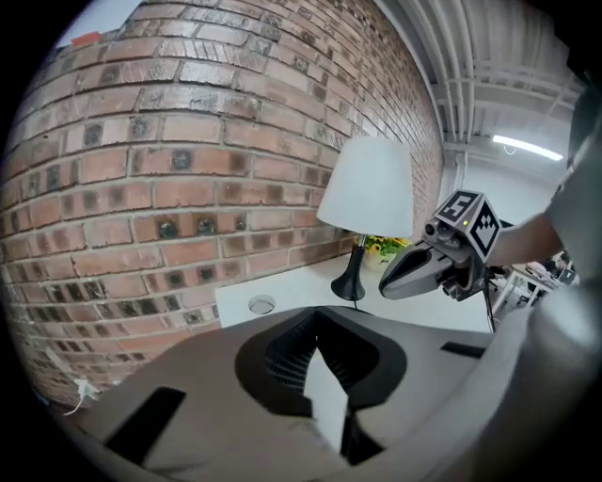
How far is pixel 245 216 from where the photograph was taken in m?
0.295

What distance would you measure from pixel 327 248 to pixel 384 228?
0.311 m

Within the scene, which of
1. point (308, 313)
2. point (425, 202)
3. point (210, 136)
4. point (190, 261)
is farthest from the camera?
point (425, 202)

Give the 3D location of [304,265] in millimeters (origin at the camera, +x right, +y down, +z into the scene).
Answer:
(-21, 101, 462)

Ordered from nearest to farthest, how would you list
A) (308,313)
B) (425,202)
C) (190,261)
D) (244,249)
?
(308,313) → (190,261) → (244,249) → (425,202)

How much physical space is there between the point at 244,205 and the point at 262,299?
0.220 metres

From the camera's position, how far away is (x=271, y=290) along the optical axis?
329mm

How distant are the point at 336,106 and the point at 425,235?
16.61 inches

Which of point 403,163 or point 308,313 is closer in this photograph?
point 308,313

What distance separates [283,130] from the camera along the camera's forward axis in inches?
10.97

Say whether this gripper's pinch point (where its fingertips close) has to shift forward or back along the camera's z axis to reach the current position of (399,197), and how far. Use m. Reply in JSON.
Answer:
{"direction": "forward", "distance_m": 0.103}

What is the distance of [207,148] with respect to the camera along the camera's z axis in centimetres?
20.3

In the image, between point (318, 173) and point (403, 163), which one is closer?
point (403, 163)

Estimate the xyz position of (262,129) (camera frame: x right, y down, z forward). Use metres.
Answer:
(-0.102, -0.225, 0.252)

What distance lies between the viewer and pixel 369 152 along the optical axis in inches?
8.29

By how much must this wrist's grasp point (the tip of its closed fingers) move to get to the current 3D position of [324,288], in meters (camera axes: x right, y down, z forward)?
(0.030, 0.088, 0.254)

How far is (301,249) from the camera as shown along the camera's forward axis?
17.08 inches

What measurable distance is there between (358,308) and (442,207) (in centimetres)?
27.6

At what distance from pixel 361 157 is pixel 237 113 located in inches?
9.98

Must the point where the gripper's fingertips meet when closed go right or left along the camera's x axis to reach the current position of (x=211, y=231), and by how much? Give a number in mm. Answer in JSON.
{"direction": "left", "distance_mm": 213}

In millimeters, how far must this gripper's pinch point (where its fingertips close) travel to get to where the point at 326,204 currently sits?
188

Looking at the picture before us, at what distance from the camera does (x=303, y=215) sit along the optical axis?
1.298 ft

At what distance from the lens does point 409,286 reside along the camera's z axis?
0.514 ft

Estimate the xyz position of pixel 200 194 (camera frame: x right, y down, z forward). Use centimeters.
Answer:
(-20.8, -7.8, 22.4)

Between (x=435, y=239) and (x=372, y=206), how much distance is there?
0.356 feet

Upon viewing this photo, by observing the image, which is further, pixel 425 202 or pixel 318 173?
pixel 425 202

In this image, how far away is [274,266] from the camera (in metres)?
0.388
